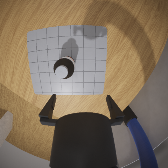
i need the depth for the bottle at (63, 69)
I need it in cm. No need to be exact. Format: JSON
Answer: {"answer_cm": 19}
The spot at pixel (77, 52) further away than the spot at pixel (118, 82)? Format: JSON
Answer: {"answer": false}
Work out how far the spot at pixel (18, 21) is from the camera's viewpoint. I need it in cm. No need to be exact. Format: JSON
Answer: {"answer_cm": 21}
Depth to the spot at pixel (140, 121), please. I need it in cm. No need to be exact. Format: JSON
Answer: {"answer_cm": 40}
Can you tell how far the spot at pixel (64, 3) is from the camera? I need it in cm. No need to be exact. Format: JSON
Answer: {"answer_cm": 21}
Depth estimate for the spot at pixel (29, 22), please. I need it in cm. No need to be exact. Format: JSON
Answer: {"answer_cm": 23}
